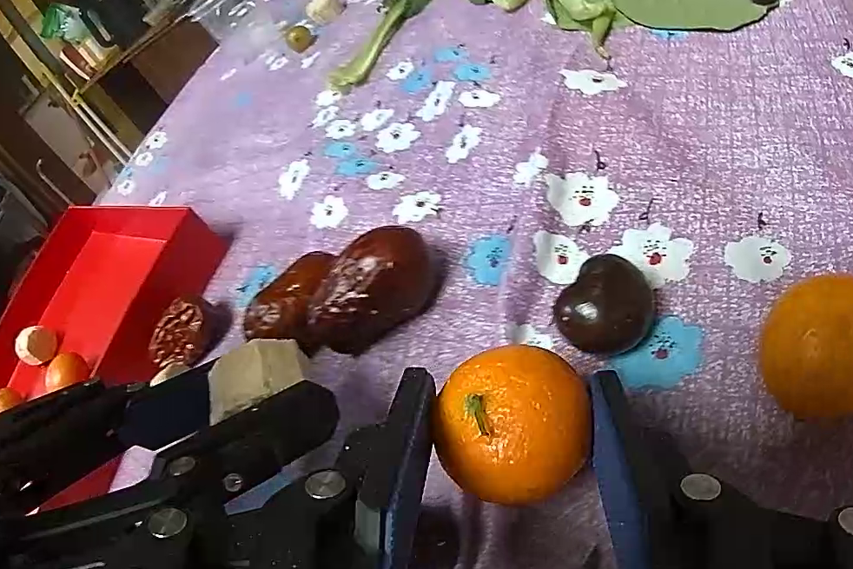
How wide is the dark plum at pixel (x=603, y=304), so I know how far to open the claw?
2.5 centimetres.
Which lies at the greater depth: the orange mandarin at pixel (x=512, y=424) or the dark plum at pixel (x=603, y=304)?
The dark plum.
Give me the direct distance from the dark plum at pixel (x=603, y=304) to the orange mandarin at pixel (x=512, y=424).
5.0 centimetres.
